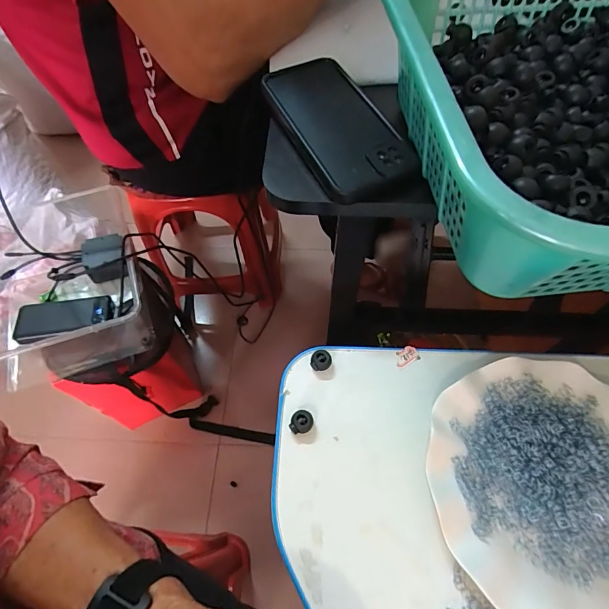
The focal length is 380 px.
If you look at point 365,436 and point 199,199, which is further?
point 199,199

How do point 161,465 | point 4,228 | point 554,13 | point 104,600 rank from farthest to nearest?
point 4,228, point 161,465, point 554,13, point 104,600

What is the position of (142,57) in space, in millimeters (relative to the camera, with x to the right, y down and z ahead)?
(-229, -349, 543)

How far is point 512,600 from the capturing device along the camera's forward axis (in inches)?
9.52

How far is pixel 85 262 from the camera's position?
0.746 metres

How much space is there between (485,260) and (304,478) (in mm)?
207

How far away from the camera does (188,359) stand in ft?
3.682

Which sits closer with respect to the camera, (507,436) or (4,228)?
(507,436)

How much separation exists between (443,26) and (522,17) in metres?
0.071

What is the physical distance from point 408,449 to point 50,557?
25.9 cm

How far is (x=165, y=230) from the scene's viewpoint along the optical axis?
122.4 centimetres

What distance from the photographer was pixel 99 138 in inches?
23.94

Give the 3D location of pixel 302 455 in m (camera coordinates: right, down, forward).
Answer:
(-0.001, 0.120, 0.306)

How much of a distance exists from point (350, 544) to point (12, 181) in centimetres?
129.9

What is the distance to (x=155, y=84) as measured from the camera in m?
0.573

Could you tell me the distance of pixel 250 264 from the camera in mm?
997

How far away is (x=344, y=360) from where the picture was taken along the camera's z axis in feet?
1.136

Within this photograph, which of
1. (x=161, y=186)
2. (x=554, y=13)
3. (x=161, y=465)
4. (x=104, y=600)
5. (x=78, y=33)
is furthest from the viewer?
(x=161, y=465)

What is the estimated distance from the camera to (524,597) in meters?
0.243

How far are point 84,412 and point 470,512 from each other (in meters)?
0.914

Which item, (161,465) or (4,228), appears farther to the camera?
(4,228)

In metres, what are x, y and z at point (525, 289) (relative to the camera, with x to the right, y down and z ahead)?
(0.137, -0.009, 0.238)

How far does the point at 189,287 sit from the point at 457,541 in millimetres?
901
